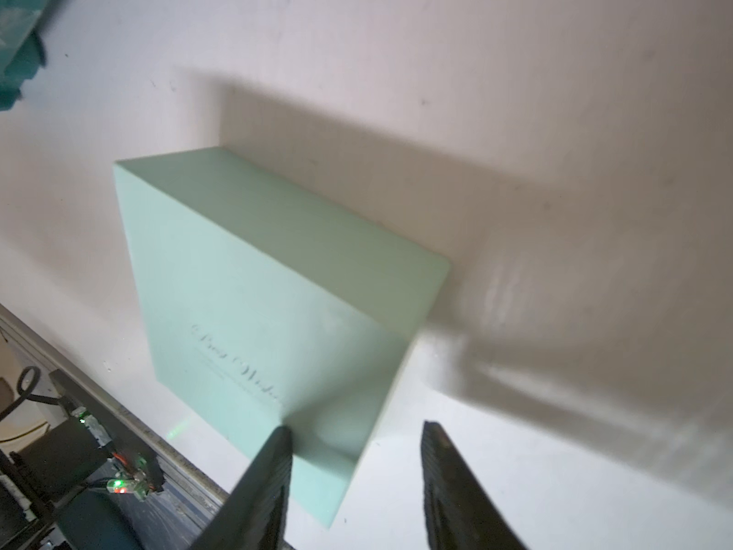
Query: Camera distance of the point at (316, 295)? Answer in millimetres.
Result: 69
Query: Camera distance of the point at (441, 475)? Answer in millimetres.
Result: 78
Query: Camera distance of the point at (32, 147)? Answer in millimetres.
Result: 178
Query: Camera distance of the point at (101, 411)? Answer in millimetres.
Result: 328
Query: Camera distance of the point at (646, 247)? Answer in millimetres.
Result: 66
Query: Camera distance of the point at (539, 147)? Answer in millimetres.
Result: 65
